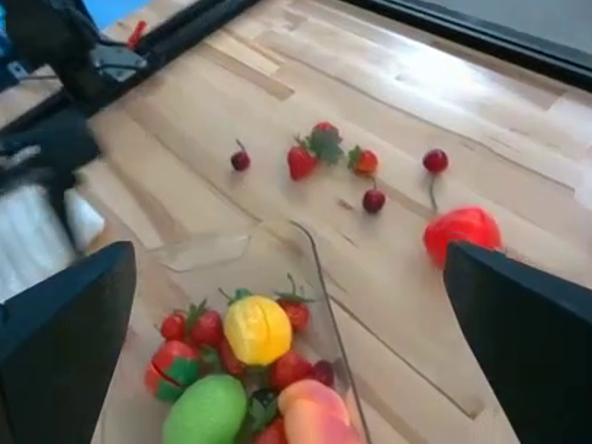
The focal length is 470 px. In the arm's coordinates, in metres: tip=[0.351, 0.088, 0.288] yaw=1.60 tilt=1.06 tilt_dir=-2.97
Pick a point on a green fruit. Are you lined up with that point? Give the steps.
Green fruit: pixel (208, 412)
Spot straight below the gripper: below the image
Gap right in the image ~ -0.112 m
Gap up in the image ~ 0.028 m
Image right, in the arm's axes = (cos(yaw), sin(yaw)) = (cos(1.60), sin(1.60)) = (-0.029, 1.000)
Image up, in the arm's axes = (-sin(yaw), cos(yaw)) = (-1.000, -0.029)
Move = gap right * image right + gap up * image up = -0.112 * (-0.029, 1.000) + 0.028 * (-1.000, -0.029) = (-0.025, -0.113) m
Target = tip + move = (0.351, 0.088) + (-0.025, -0.113) = (0.326, -0.025) m
Distance to move = sqrt((-0.025)**2 + (-0.113)**2) = 0.116 m
Lined up (within 0.02 m)? 0.116 >= 0.02, so no
